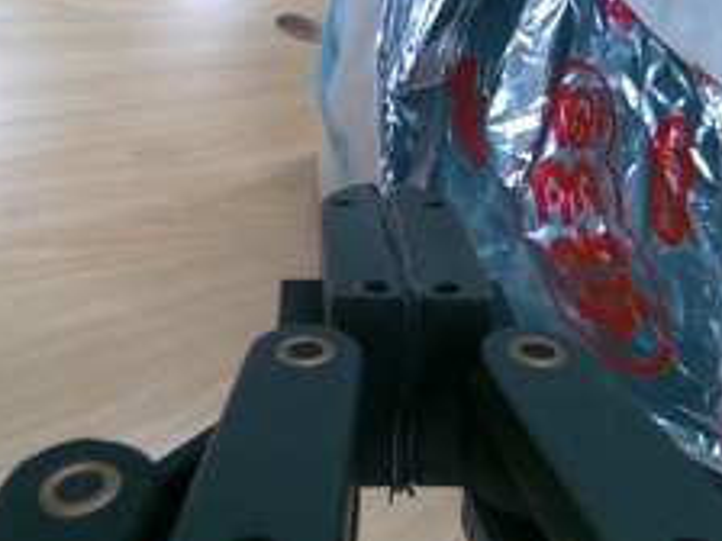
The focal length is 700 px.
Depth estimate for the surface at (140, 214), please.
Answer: approximately 0.375 m
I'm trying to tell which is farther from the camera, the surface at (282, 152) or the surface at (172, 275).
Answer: the surface at (282, 152)
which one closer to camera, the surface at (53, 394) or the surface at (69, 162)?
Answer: the surface at (53, 394)
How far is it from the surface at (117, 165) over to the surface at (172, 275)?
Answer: approximately 0.088 m
